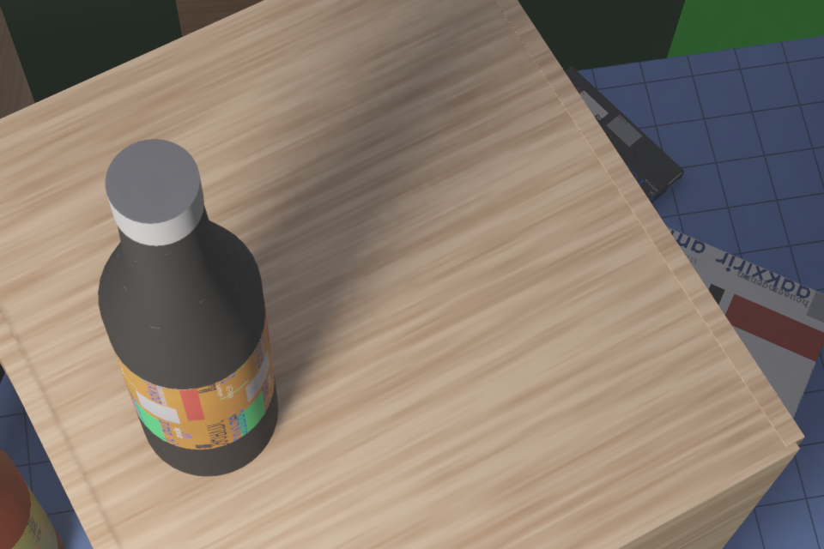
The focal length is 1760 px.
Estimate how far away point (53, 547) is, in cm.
122.1
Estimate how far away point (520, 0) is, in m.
1.964
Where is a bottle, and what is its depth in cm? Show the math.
Position in the image: (185, 316)
Endpoints: (108, 334), (261, 279)
Span in the image = √((261 − 108)² + (334 − 279)²) = 163 px
Actual span ≈ 5.8 cm
Depth = focal length × actual span / span in the image = 1760 × 5.8 / 163 = 62.6 cm
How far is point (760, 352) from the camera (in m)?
1.280
